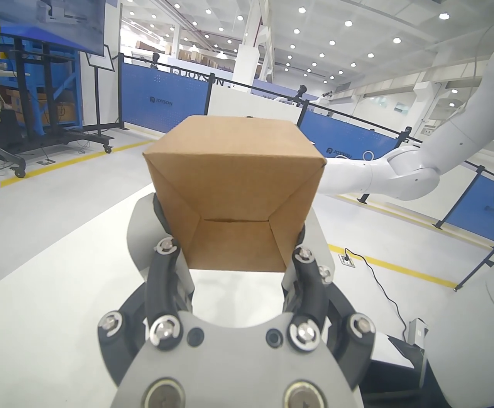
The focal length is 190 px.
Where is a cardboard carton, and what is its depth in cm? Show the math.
Pixel: (236, 184)
Opposite edges: (156, 190), (313, 196)
Apparent span = √((313 - 156)² + (196 - 190)²) = 157 px
Real span ≈ 8.1 cm
Distance = focal length · real span / apparent span = 190 · 8.1 / 157 = 9.8 cm
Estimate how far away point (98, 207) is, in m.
1.354
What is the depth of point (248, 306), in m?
0.346
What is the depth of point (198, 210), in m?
0.103
